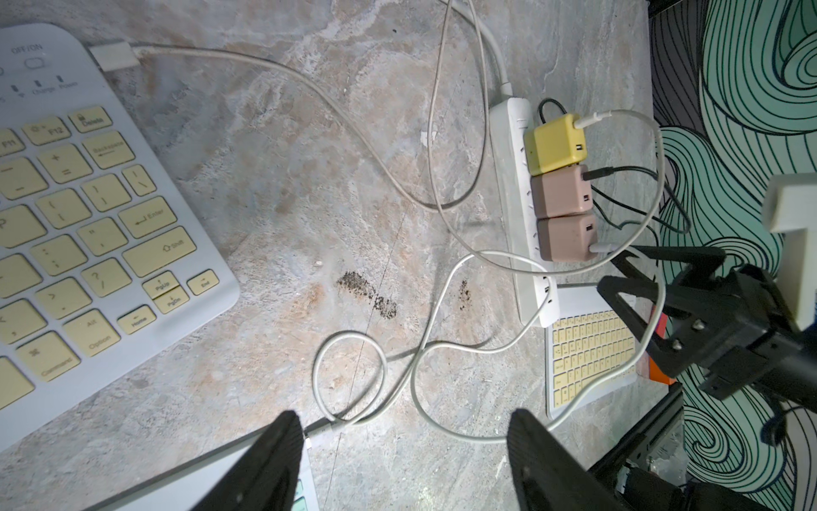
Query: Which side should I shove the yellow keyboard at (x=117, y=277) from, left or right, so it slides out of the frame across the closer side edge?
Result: Right.
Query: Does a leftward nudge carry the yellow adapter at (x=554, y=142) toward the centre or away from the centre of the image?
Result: Toward the centre.
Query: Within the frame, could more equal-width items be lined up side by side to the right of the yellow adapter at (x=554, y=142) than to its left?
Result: No.
